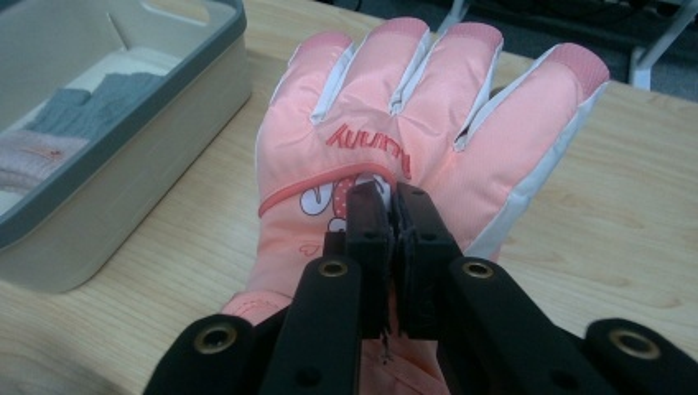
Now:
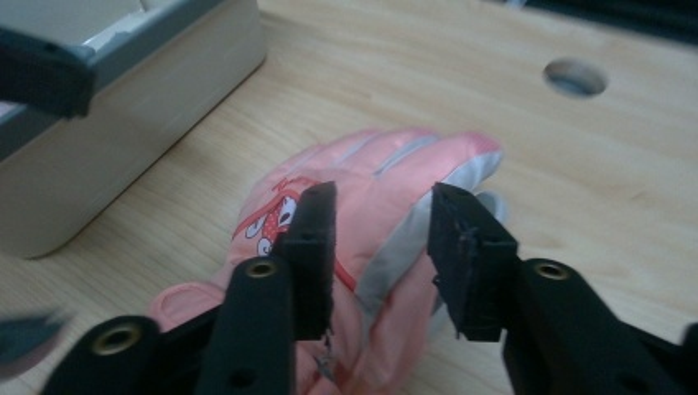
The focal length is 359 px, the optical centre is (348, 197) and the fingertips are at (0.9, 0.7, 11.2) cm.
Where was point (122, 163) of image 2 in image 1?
[138, 200]
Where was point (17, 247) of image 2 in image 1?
[46, 285]
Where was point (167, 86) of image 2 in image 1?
[175, 129]
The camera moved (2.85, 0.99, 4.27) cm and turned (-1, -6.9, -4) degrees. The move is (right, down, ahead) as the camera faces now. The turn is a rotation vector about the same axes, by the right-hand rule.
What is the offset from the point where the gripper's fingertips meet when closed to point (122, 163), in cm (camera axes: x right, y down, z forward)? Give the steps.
In image 1: (138, 200)
Lens distortion: small
Without the rotation = (138, 200) rotated by (1, 6.9, 4) degrees = (193, 181)
Disparity in x = 193 - 122 = 71 px
Pixels from centre = 193 - 348 = -155 px
Depth = (focal length × move right - pixels from centre × move ahead) / disparity = (359 × 2.85 - (-155) × 4.27) / 71 = (1023.15 - (-661.85)) / 71 = 1685 / 71 = 23.7 cm
Right of the camera = (x - centre x) × depth / focal length = (122 - 348) × 23.7 / 359 = -14.9 cm
Down from the camera = (y - centre y) × depth / focal length = (163 - 197) × 23.7 / 359 = -2.2 cm
From the fingertips = (right, down, depth) - fingertips = (-14.9, -2.2, 23.7) - (0.9, 0.7, 11.2) = (-15.8, -2.9, 12.5) cm
Between the fingers? no
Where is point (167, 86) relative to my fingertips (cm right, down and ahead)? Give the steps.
In image 1: (175, 129)
Lens distortion: small
Without the rotation = (175, 129) rotated by (1, 6.9, 4) degrees = (230, 116)
Disparity in x = 230 - 167 = 63 px
Pixels from centre = 230 - 348 = -118 px
Depth = (focal length × move right - pixels from centre × move ahead) / disparity = (359 × 2.85 - (-118) × 4.27) / 63 = (1023.15 - (-503.86)) / 63 = 1527.01 / 63 = 24.2 cm
Right of the camera ≈ -12.4 cm
Down from the camera ≈ -7.5 cm
From the fingertips = (right, down, depth) - fingertips = (-12.4, -7.5, 24.2) - (0.9, 0.7, 11.2) = (-13.3, -8.2, 13.0) cm
Between the fingers? no
